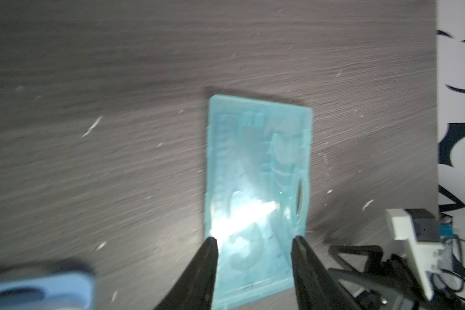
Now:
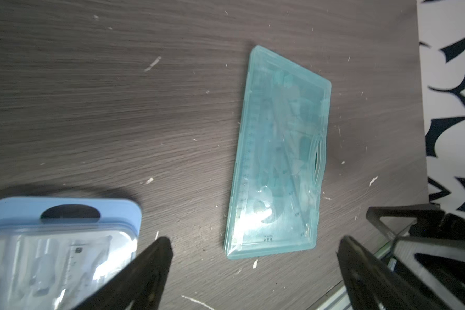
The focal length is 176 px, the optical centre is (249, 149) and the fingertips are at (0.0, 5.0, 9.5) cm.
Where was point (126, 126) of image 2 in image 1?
[69, 197]
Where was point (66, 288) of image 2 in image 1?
out of view
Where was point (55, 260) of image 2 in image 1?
out of view
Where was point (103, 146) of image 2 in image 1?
[46, 221]
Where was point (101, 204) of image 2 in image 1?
[47, 283]
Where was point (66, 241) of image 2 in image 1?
out of view
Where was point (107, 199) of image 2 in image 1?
[54, 276]
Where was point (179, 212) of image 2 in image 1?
[138, 269]
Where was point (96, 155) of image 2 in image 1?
[40, 230]
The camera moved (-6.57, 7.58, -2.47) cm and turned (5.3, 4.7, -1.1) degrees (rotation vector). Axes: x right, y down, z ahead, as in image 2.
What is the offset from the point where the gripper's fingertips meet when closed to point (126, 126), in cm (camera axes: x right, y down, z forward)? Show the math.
Same point in image 1: (69, 197)
Lens distortion: small
Corrected for the turn = (69, 197) rotated by (-5.3, -4.7, 1.1) degrees = (29, 217)
Shift in x = 29 − 126 = -97 px
Pixels from centre = 29 − 249 = -220 px
Depth = (focal length × move right − pixels from centre × move ahead) ÷ shift = (176 × (-6.57) − (-220) × (-2.47)) ÷ (-97) = (-1156.32 − 543.4) ÷ (-97) = -1699.72 ÷ (-97) = 17.5 cm
Right of the camera ≈ -12.3 cm
Down from the camera ≈ -2.1 cm
Offset = (right, down, depth) − fingertips = (-12.3, -2.1, 17.5) − (0.0, 5.0, 9.5) = (-12.3, -7.1, 8.0) cm
Would the fingertips close on that exact spot? no
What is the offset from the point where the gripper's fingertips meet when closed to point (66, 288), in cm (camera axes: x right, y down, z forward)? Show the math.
Same point in image 1: out of view, so can't triangulate
Depth by eye ≈ 13.7 cm
Right of the camera ≈ -14.3 cm
Down from the camera ≈ 10.2 cm
Offset = (right, down, depth) − fingertips = (-14.3, 10.2, 13.7) − (0.0, 5.0, 9.5) = (-14.3, 5.2, 4.2) cm
Would the fingertips close on that exact spot? no
